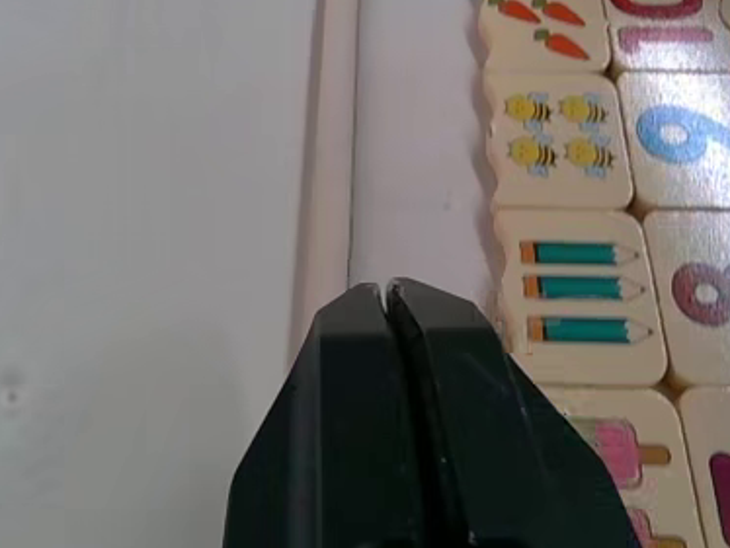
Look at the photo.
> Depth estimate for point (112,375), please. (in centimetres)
13.9
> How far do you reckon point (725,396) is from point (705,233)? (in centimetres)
3.3
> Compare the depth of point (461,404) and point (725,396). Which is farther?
point (725,396)
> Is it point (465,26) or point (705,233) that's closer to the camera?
point (705,233)
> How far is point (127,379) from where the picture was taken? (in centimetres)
13.9
